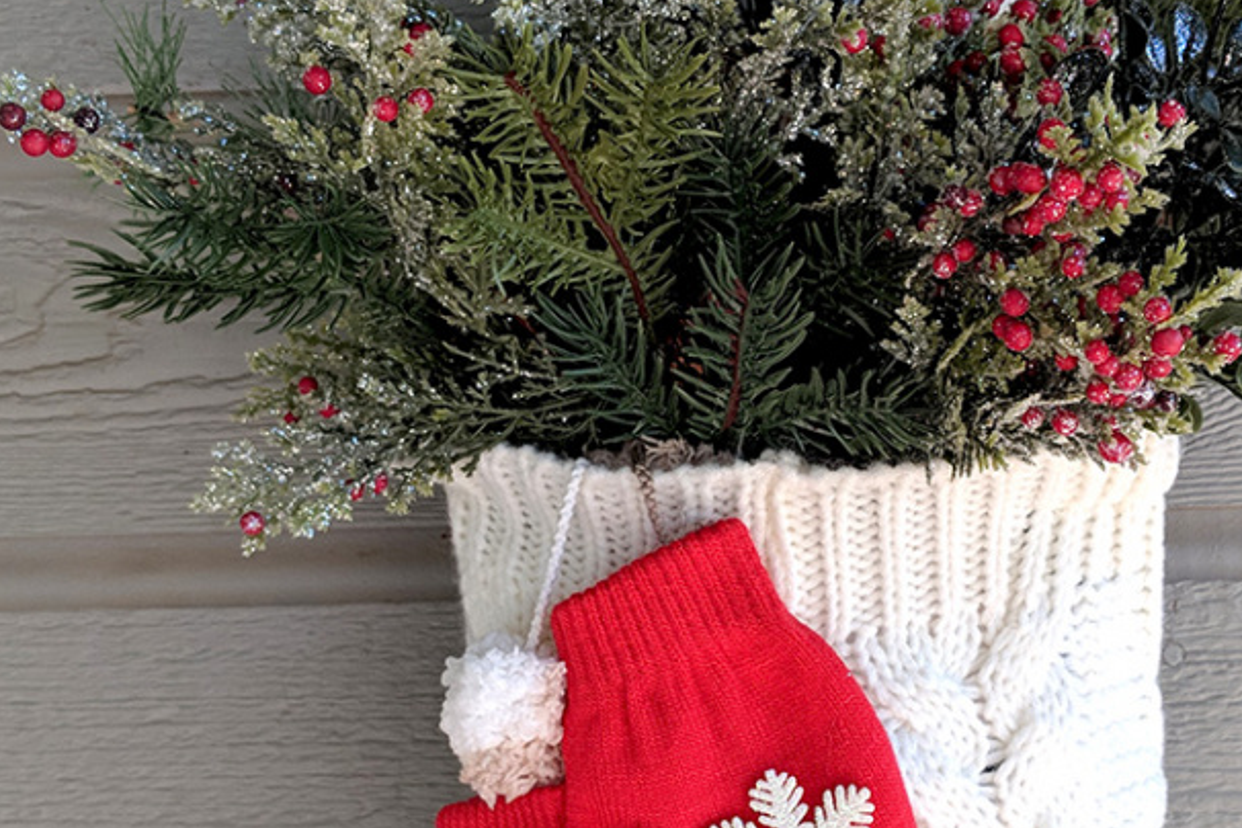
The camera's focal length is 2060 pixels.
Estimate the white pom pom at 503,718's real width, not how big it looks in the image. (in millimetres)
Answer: 33 millimetres
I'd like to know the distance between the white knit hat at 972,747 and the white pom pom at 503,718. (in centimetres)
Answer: 13.2 centimetres
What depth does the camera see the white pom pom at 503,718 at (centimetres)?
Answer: 56.2 centimetres
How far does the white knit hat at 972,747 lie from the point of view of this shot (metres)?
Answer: 0.583 metres
